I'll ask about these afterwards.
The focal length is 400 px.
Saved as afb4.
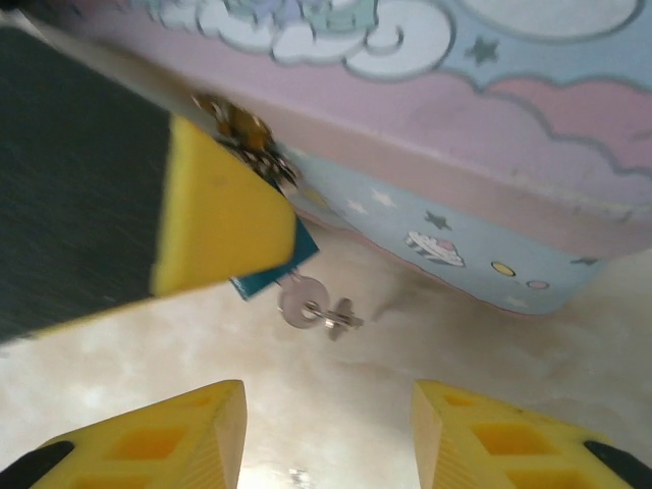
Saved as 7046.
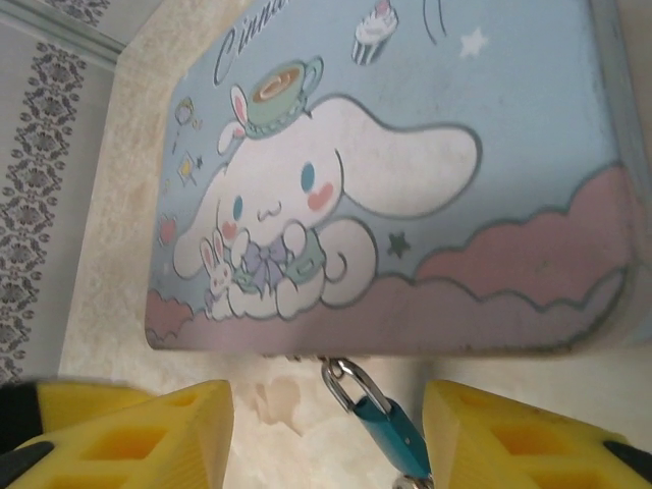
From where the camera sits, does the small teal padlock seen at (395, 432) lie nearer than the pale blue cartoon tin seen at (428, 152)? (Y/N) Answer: N
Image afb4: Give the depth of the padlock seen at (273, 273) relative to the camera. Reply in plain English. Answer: The padlock seen at (273, 273) sits 10.3 cm from the camera.
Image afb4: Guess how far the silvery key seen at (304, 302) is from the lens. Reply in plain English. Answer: From where the picture was taken, the silvery key seen at (304, 302) is about 11.0 cm away.
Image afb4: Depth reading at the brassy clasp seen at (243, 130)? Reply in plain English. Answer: Seen from the camera, the brassy clasp seen at (243, 130) lies at a depth of 9.2 cm.
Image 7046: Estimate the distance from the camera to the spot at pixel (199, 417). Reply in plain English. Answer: The spot at pixel (199, 417) lies at roughly 7.4 cm from the camera.
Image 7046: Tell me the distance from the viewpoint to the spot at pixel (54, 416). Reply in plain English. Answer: The spot at pixel (54, 416) lies at roughly 18.0 cm from the camera.
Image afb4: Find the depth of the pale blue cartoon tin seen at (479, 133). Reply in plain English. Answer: The camera is separated from the pale blue cartoon tin seen at (479, 133) by 6.0 cm.
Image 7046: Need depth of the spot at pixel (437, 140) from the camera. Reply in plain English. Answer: Looking through the camera, the spot at pixel (437, 140) is about 8.0 cm away.
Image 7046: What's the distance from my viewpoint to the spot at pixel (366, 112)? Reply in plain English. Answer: The spot at pixel (366, 112) sits 9.5 cm from the camera.
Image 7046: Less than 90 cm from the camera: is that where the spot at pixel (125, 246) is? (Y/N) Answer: Y
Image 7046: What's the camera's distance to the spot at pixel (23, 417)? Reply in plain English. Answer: The distance from the camera to the spot at pixel (23, 417) is 18.0 cm.
